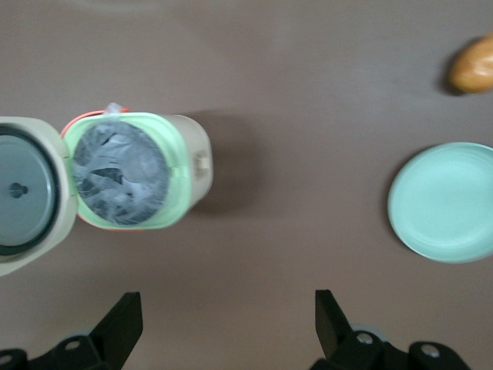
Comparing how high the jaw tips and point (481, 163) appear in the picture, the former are lower.
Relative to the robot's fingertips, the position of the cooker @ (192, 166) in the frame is higher.
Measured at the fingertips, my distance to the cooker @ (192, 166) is 11.0 in.
